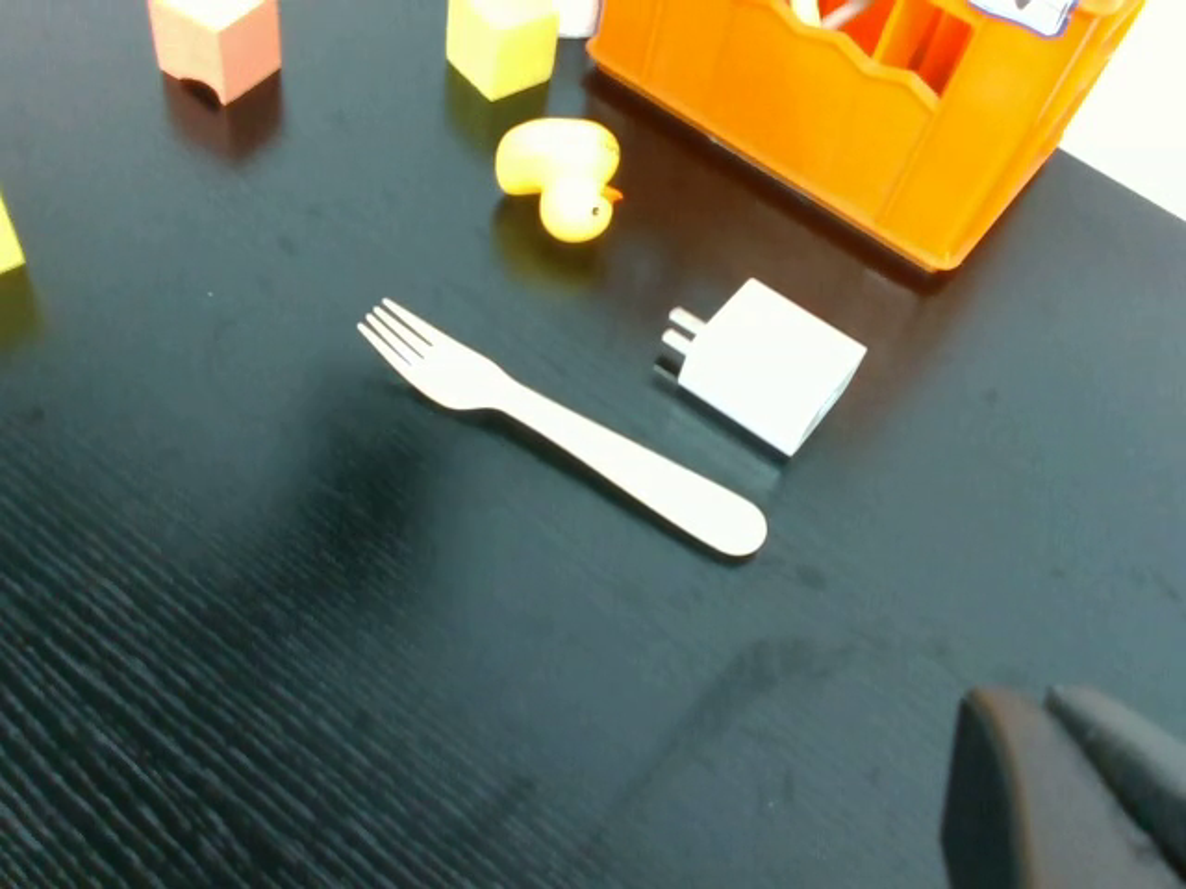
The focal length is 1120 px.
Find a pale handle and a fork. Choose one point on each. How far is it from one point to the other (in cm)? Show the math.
Pale handle: at (723, 519), depth ≈ 39.6 cm
Fork: at (451, 375), depth ≈ 40.9 cm
Difference across the image ≈ 11.1 cm
Depth difference = 40.9 - 39.6 = 1.3 cm
Total distance = √(difference across the image² + depth difference²) = √(11.1² + 1.3²) = 11.2 cm
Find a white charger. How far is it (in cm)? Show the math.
Location: (764, 362)
Edge pixels: (680, 308), (832, 405)
Size in the image = √((832 - 680)² + (405 - 308)²) = 180 px
Real size ≈ 6.7 cm
Distance from the camera = focal length · real size / size in the image = 1120 · 6.7 / 180 = 41.7 cm
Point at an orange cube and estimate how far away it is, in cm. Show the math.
Location: (219, 45)
Edge pixels: (156, 51), (280, 51)
Size in the image = 280 - 156 = 124 px
Real size ≈ 4.9 cm
Distance from the camera = focal length · real size / size in the image = 1120 · 4.9 / 124 = 44.3 cm
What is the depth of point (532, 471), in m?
0.396
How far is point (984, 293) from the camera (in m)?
0.488
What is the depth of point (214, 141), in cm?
45.6
